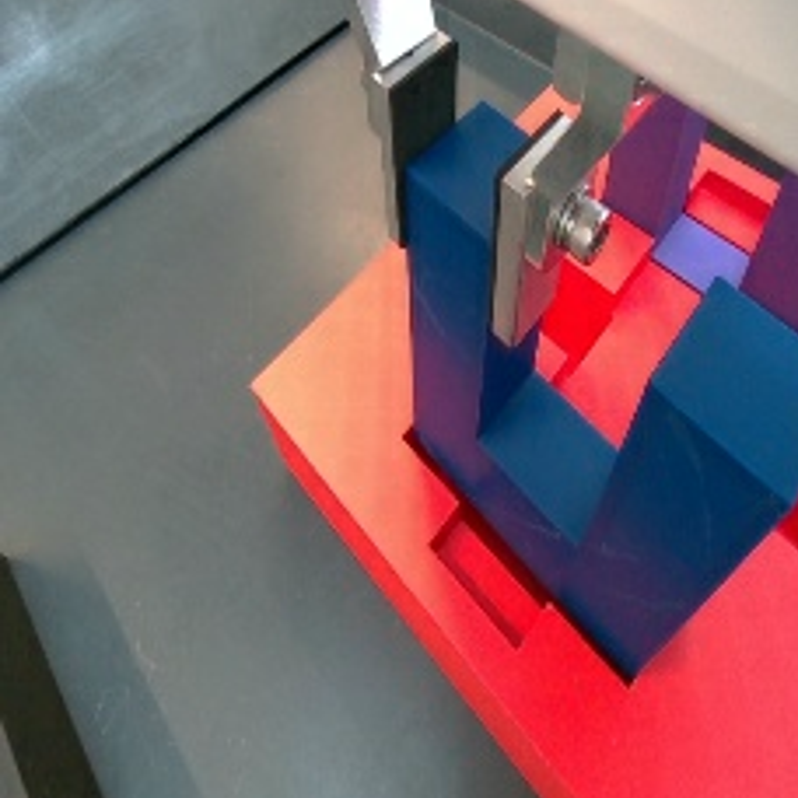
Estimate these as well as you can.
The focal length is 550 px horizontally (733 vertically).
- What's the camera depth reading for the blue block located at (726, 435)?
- Its depth is about 0.107 meters.
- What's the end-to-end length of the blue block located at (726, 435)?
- My estimate is 0.097 meters.
